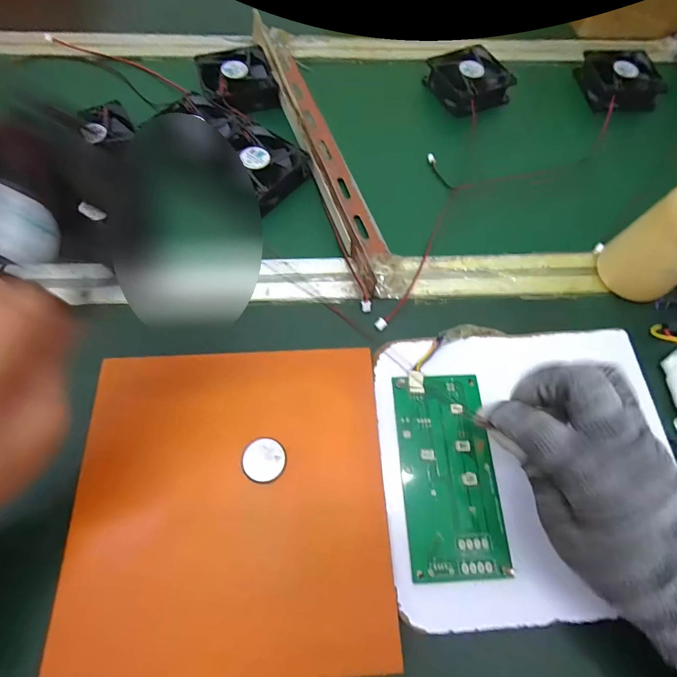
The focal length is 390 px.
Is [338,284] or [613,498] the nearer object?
[613,498]

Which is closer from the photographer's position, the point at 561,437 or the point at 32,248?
the point at 32,248

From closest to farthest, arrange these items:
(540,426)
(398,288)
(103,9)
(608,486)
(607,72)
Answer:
(608,486) < (540,426) < (398,288) < (607,72) < (103,9)

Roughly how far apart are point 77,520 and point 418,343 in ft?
0.86

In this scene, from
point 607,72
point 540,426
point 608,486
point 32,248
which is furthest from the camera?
point 607,72

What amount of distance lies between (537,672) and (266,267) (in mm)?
373

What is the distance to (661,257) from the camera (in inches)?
12.51

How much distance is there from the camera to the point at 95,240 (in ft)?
0.59

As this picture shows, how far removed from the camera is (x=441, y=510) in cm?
26.2

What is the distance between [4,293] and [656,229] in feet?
1.37

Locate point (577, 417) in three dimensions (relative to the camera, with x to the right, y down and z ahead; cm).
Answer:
(12.2, 4.0, 19.9)

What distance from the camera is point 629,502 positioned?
0.581 ft

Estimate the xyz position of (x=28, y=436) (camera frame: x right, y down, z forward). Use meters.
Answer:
(-0.132, 0.042, 0.167)

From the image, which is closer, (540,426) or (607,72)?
(540,426)

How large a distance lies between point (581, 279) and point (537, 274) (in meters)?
0.04

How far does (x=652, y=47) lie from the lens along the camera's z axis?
1.719 feet

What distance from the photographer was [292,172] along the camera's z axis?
0.39m

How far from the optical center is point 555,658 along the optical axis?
283mm

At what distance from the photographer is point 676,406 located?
0.31 metres

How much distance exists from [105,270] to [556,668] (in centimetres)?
39.1

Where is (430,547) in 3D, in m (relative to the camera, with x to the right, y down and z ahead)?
(0.059, 0.135, 0.253)

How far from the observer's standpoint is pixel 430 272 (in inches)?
14.14

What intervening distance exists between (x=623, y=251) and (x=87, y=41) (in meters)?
0.64
